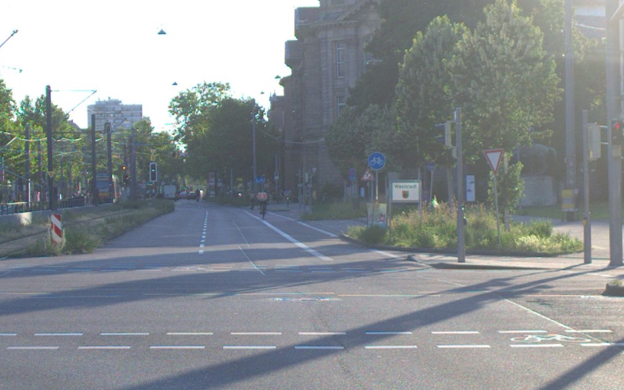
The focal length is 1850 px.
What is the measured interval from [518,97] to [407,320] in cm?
3414

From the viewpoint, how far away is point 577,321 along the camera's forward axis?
2163 cm

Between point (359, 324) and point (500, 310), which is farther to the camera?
point (500, 310)

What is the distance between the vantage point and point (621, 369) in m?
16.0

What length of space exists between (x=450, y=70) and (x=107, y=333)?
50.1 m

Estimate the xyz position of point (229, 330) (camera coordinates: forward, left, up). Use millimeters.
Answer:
(20299, 904, -1479)

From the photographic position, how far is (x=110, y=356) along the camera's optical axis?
1727 centimetres

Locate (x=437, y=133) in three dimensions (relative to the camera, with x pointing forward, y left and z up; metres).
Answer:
(69.72, -4.71, 2.28)

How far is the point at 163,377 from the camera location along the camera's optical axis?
15.3 meters

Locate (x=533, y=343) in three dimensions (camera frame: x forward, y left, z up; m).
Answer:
(18.61, -2.21, -1.48)

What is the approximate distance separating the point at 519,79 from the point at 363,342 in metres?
37.1

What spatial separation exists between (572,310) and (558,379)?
8.43m

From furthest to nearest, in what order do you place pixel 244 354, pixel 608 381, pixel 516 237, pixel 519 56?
pixel 519 56
pixel 516 237
pixel 244 354
pixel 608 381

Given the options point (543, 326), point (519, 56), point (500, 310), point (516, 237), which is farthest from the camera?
point (519, 56)

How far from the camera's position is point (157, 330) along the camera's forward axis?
20.2 metres

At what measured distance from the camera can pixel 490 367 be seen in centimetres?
1624

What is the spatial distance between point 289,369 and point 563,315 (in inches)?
290

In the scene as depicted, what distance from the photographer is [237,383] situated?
14868 millimetres

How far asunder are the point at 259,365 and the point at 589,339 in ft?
14.2

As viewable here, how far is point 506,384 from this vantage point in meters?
14.8

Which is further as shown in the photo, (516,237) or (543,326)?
(516,237)

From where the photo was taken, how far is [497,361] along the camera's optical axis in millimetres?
16791
